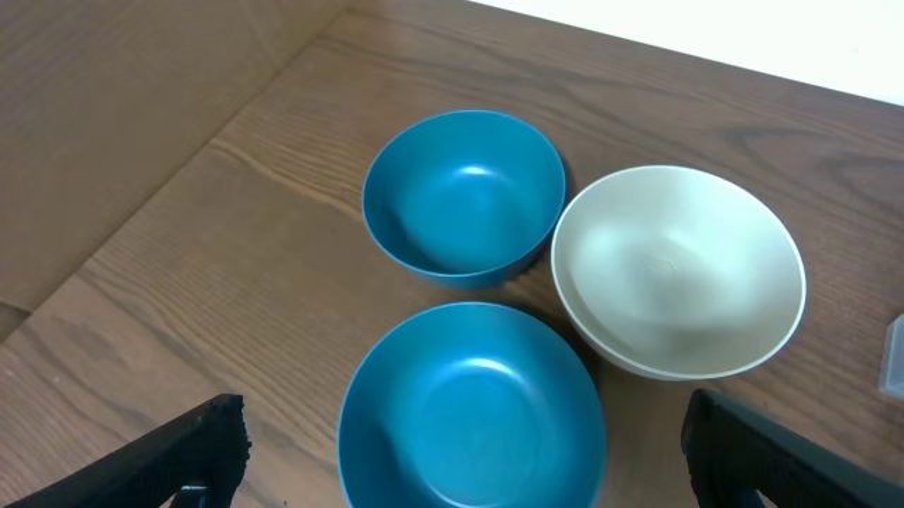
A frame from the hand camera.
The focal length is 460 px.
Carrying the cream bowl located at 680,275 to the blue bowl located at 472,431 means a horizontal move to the left in the frame.
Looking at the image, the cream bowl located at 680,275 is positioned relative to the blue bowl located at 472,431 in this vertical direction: up.
